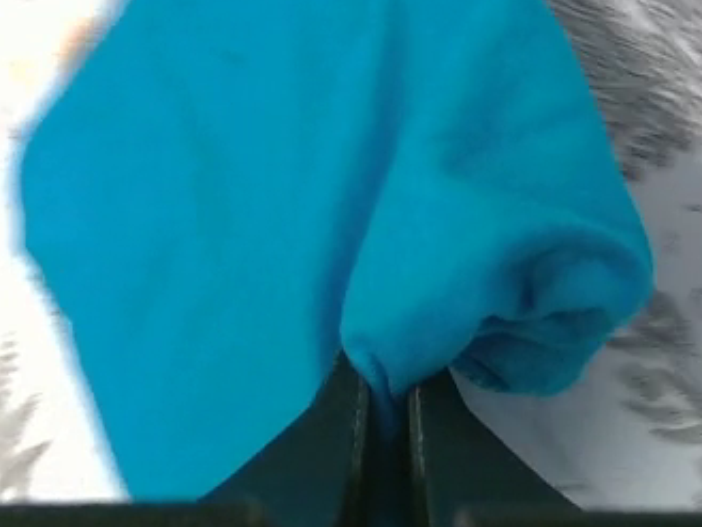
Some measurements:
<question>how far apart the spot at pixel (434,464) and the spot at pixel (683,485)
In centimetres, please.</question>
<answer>Roughly 12.1 cm in a straight line.</answer>
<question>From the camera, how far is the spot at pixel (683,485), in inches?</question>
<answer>Estimated at 7.3 in.</answer>
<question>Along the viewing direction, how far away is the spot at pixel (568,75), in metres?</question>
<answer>Looks like 0.150 m.</answer>
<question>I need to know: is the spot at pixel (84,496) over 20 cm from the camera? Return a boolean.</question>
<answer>True</answer>
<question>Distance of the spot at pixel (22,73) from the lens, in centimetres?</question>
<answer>Somewhere near 36.8 cm.</answer>
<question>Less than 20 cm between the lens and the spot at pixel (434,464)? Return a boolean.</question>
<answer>True</answer>
